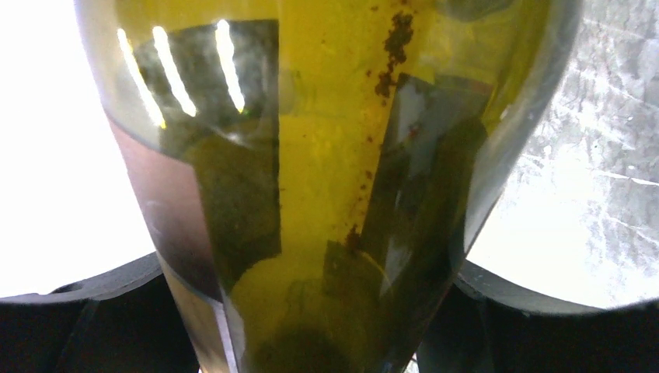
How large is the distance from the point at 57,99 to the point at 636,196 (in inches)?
26.53

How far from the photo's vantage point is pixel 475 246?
0.37 m

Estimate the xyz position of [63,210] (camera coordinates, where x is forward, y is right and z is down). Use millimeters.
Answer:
(522, -418, 35)

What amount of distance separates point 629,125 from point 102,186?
66.1 centimetres

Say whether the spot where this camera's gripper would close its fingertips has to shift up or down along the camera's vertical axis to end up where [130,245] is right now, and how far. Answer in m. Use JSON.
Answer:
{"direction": "down", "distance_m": 0.082}

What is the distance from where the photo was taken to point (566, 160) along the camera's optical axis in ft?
0.94

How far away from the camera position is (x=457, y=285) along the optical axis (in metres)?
0.08

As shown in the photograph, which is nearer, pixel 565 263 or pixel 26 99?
pixel 565 263

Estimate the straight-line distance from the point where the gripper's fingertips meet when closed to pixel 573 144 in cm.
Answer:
25.7

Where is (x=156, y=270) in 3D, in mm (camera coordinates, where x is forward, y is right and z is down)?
(88, -45, 22)

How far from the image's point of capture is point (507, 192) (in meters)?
0.33

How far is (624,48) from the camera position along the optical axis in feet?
0.83

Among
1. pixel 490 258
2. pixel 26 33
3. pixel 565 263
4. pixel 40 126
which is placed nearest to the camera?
pixel 565 263

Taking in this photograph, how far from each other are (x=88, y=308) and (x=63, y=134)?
566 mm

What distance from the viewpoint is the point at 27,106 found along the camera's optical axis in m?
0.46

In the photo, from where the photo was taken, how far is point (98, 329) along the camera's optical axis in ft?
0.20

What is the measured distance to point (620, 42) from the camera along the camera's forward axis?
254 millimetres

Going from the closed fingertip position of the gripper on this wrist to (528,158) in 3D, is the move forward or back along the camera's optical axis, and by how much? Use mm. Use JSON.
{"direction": "forward", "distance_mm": 165}

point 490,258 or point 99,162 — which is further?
point 99,162

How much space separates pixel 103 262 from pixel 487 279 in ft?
2.16

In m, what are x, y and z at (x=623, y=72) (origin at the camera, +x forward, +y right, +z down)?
(0.252, 0.224, -0.088)

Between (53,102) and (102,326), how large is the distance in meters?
0.56

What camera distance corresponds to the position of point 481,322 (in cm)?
6.9

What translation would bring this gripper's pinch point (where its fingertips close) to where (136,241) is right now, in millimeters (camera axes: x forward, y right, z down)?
(441, -334, 76)

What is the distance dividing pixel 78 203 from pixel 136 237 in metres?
0.10

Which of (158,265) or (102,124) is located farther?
(102,124)

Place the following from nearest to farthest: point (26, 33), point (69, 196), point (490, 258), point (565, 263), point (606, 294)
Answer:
point (606, 294), point (565, 263), point (490, 258), point (26, 33), point (69, 196)
